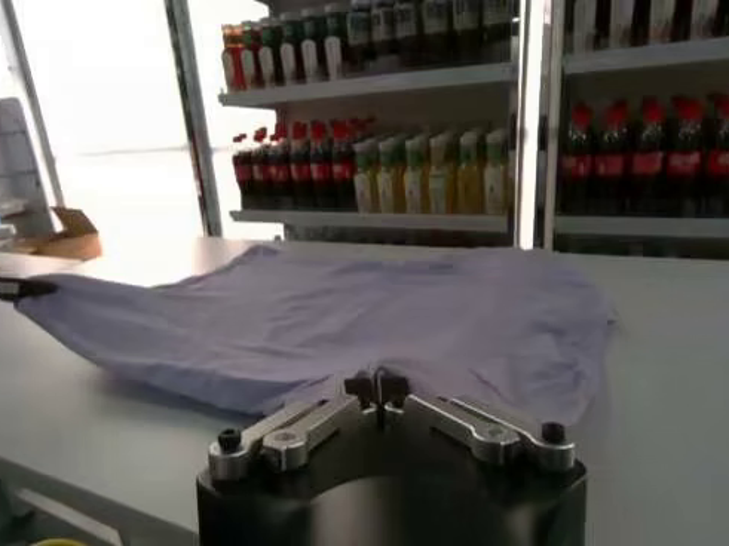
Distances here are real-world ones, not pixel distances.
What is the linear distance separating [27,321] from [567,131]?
1.102 m

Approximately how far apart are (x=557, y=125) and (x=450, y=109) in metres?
0.503

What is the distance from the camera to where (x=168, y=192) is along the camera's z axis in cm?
261.3

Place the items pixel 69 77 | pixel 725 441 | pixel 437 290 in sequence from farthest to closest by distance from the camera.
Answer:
pixel 69 77 → pixel 437 290 → pixel 725 441

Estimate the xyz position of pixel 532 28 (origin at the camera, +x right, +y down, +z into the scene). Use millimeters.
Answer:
(335, -486, 983)

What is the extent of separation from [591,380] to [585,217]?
836 mm

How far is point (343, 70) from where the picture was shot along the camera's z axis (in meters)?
1.351

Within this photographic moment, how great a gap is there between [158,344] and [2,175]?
3.190m

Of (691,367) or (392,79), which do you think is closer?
(691,367)

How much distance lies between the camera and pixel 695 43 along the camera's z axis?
97.8 centimetres

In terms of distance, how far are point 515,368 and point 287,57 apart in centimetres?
124.7

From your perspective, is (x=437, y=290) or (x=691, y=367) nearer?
(x=691, y=367)

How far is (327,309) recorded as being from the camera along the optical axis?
0.591m

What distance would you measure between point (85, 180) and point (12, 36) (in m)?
0.838

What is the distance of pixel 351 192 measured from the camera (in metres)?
1.416

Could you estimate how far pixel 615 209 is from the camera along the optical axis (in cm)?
113.5

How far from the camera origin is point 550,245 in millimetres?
1167

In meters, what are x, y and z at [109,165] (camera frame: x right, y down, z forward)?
(-1.427, -0.600, 2.742)

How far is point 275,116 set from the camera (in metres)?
1.866

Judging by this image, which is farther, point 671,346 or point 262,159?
point 262,159

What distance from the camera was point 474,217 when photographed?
1.244 meters

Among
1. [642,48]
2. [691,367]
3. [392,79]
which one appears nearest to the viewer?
[691,367]

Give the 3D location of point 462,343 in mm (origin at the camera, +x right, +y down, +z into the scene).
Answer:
(95, 68, 475)
